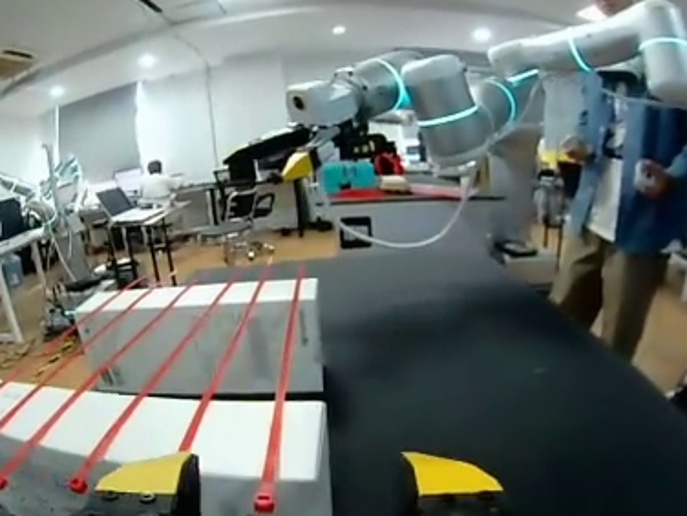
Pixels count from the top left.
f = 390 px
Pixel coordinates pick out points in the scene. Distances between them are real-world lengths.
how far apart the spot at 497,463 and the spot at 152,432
26.8 centimeters
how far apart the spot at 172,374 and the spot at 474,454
31.9 centimeters
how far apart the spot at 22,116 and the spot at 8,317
427.4 centimeters
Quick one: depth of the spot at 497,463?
27.5 centimeters
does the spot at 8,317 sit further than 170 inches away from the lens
no
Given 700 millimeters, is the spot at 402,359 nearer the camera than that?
yes
